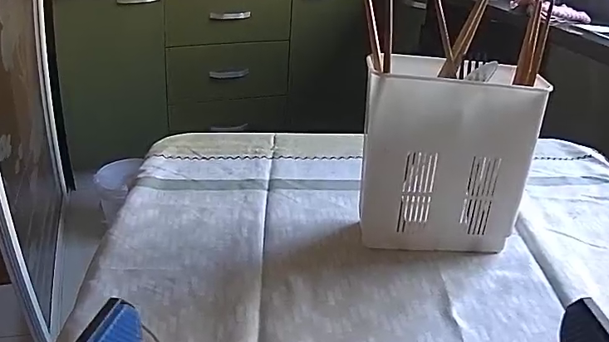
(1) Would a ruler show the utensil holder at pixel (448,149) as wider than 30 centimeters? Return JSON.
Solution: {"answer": false}
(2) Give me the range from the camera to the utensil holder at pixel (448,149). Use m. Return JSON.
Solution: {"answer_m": 0.395}
